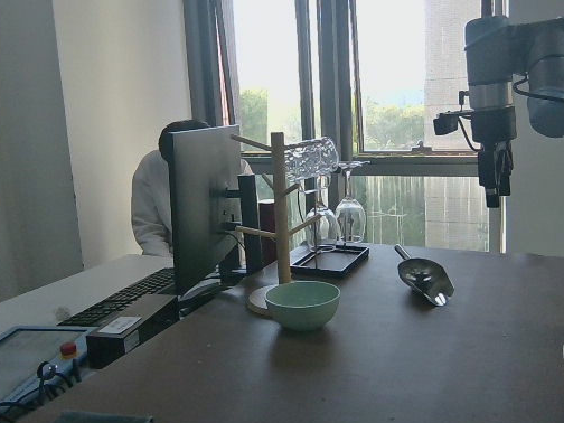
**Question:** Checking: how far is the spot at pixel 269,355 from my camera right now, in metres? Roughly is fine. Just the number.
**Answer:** 0.8

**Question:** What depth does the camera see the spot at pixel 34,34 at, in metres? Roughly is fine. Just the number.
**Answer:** 2.2

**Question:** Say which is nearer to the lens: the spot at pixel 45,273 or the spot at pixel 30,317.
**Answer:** spot at pixel 30,317

